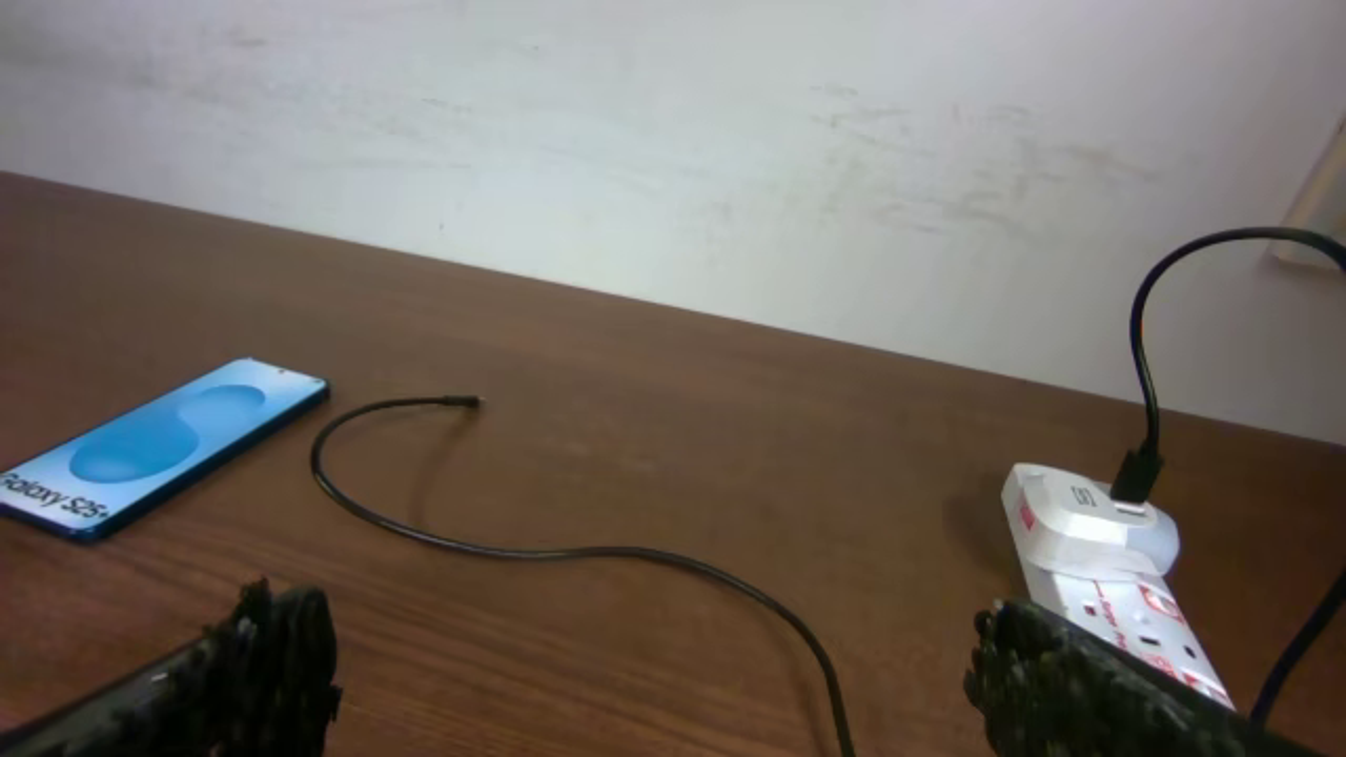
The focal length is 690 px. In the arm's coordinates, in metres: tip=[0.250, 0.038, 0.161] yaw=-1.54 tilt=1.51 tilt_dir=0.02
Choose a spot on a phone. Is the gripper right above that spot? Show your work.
Phone: at (91, 484)
Where the gripper would land: below the image
Gap right in the image ≈ -0.269 m
Gap up in the image ≈ 0.198 m
Image right, in the arm's axes = (cos(yaw), sin(yaw)) = (cos(-1.54), sin(-1.54)) = (0.031, -1.000)
Image up, in the arm's axes = (-sin(yaw), cos(yaw)) = (1.000, 0.031)
Move = gap right * image right + gap up * image up = -0.269 * (0.031, -1.000) + 0.198 * (1.000, 0.031) = (0.190, 0.275) m
Target = tip + move = (0.250, 0.038) + (0.190, 0.275) = (0.440, 0.313) m
Distance to move = sqrt(0.190^2 + 0.275^2) = 0.334 m
Lined up (within 0.02 m)? 0.334 >= 0.02, so no
